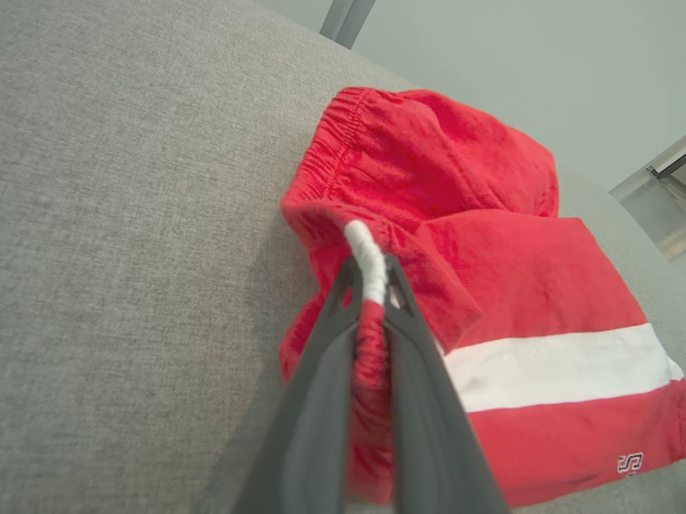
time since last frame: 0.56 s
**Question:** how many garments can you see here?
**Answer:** there is one garment.

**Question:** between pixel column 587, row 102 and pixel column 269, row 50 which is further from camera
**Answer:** The farther one is pixel column 587, row 102.

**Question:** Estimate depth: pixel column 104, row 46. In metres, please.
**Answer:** I'd say 0.172 m.

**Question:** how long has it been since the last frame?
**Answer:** it has been 0.56 s since the last frame.

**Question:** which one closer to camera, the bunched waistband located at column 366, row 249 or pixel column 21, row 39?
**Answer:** The bunched waistband located at column 366, row 249 is closer to the camera.

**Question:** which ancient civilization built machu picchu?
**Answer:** the inca built machu picchu.

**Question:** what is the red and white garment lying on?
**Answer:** it's lying on a grey fabric-like surface.

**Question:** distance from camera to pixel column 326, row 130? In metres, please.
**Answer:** That's 0.160 m.

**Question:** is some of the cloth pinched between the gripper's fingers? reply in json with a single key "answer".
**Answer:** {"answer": "yes"}

